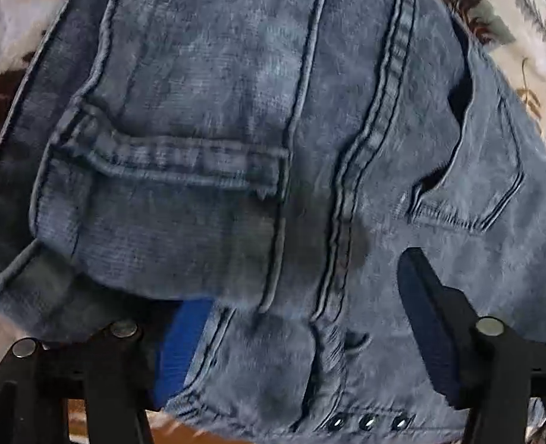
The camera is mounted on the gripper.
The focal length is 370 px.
Query: Along the viewing direction, how far away is the surface at (131, 362)?
Result: 2.9 inches.
Query: Tell me how far into the scene the surface at (244, 415) sits, measured from the camera.
Result: 5.4 inches.
Query: Check which of the surface at (248, 121) and the surface at (496, 8) is farther from the camera.
Result: The surface at (496, 8).
Query: The surface at (379, 346) or the surface at (193, 386): which one is nearer the camera?
Result: The surface at (193, 386).
Query: Can you tell how far the surface at (451, 363) is from the camera?
Result: 2.8 inches.
Query: Give me the direct distance from the surface at (379, 346) to the surface at (244, 415).
Result: 2.9 inches.
